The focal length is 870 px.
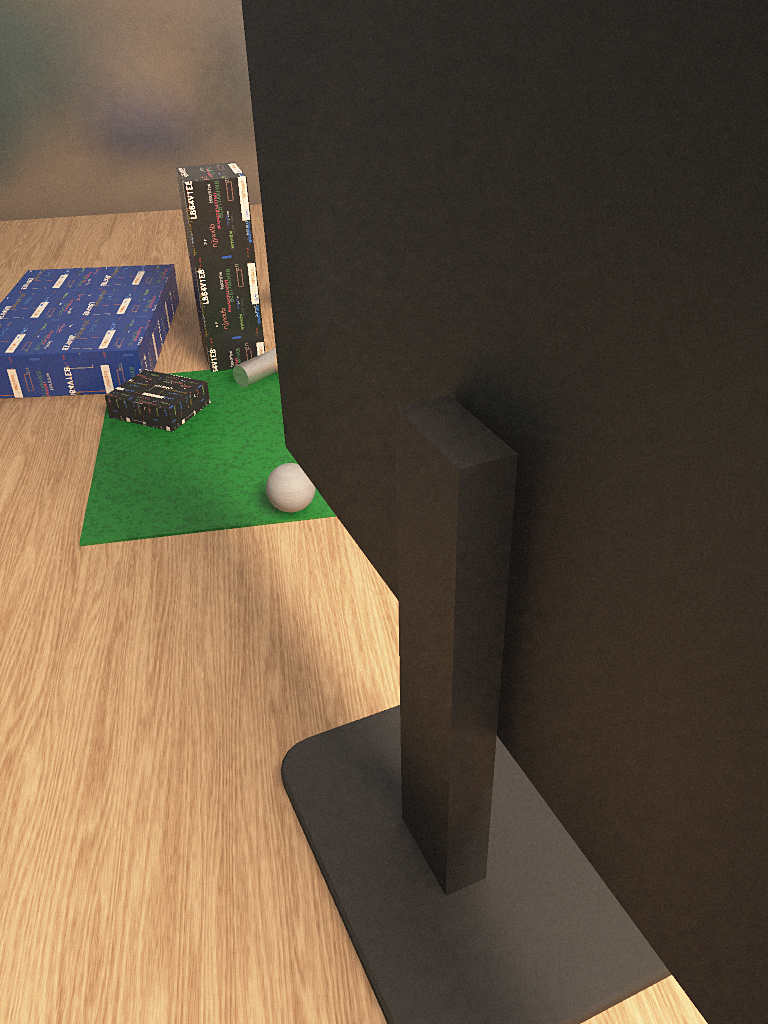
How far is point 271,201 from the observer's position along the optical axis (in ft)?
1.735

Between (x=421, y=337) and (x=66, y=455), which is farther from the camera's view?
(x=66, y=455)

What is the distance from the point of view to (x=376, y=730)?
56.5cm

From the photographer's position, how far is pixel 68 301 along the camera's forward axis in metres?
1.099

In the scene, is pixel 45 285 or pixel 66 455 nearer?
pixel 66 455

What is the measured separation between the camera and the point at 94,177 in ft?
5.239

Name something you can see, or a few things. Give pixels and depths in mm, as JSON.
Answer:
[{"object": "box", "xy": [84, 328], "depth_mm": 1024}]

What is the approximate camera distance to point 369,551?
52.5cm

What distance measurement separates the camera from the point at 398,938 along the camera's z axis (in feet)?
1.474

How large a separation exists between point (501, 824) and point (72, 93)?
149.5 cm

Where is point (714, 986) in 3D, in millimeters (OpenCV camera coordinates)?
(113, 162, 295)

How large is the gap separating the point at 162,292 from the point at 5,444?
320 mm

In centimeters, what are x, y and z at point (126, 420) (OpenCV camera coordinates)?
(-27.9, -9.9, 93.9)

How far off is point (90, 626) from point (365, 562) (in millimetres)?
224

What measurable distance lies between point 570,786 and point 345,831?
190 millimetres

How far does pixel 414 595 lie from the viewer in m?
0.394

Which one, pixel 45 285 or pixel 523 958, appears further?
pixel 45 285

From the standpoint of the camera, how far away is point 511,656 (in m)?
0.378
